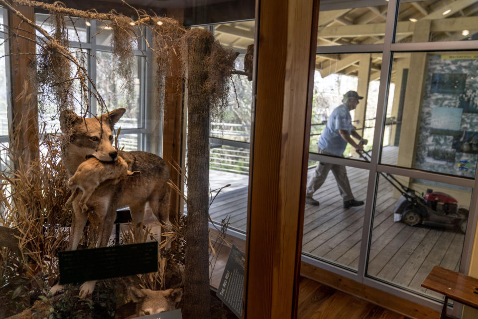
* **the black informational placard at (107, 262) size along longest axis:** 0.42 m.
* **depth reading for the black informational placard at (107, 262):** 2.07 m.
